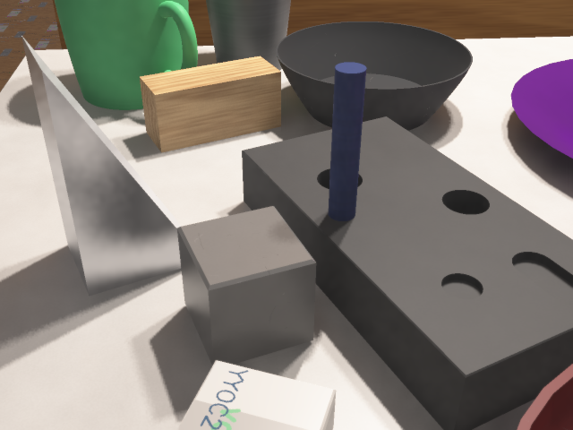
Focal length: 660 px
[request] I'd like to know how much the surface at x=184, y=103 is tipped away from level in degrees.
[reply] 90 degrees
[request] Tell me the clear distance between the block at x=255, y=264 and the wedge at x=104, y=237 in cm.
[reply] 2.6 centimetres
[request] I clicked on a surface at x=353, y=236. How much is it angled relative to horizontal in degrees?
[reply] 0 degrees
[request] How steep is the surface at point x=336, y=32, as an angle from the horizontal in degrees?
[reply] 67 degrees
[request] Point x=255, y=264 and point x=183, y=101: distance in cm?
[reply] 18.3 centimetres
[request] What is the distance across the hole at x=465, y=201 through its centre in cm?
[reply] 2.2 centimetres
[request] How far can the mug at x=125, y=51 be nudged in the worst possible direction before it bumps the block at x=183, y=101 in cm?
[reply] 0.6 centimetres
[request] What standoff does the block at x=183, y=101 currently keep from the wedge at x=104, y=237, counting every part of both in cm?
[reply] 7.4 centimetres
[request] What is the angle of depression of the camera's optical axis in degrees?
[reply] 33 degrees
